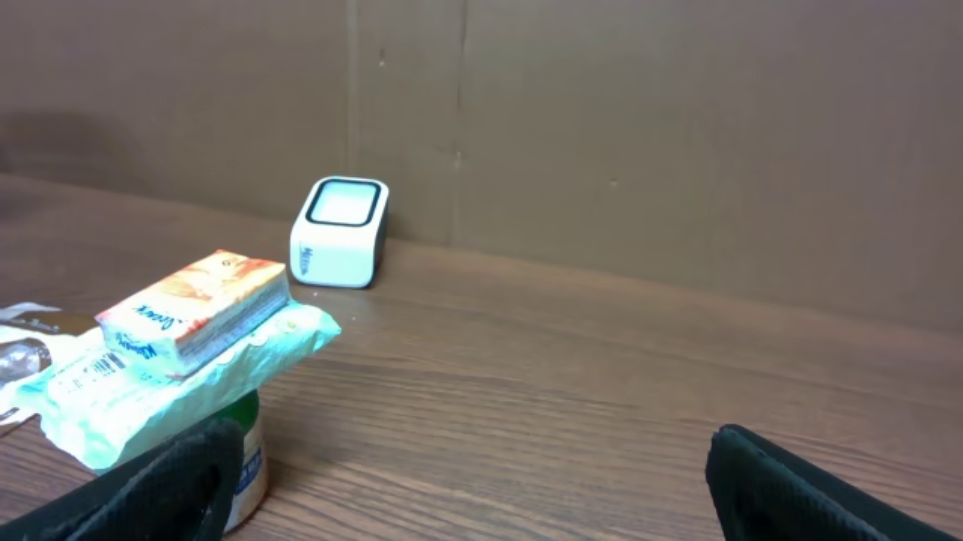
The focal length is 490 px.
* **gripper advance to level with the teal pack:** 8.9 centimetres
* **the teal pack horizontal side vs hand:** left
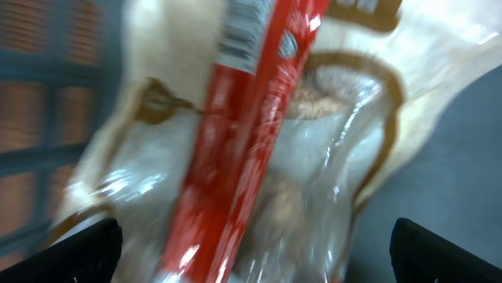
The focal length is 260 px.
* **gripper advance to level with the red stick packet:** 2.1 centimetres
